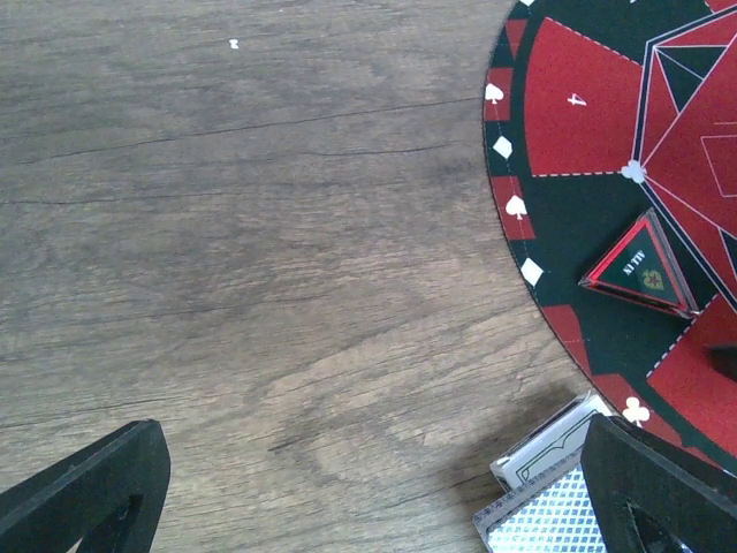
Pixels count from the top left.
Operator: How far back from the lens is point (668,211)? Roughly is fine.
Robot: 0.28 m or so.
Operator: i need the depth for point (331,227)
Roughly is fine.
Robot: It's about 0.26 m away.
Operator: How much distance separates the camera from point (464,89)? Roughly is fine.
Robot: It's about 0.30 m away.
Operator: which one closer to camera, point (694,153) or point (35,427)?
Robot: Looks like point (35,427).
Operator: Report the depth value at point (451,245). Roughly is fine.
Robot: Roughly 0.27 m.
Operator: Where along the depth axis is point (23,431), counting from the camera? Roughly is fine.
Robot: It's 0.22 m away.
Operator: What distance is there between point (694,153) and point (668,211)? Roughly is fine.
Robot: About 0.05 m.
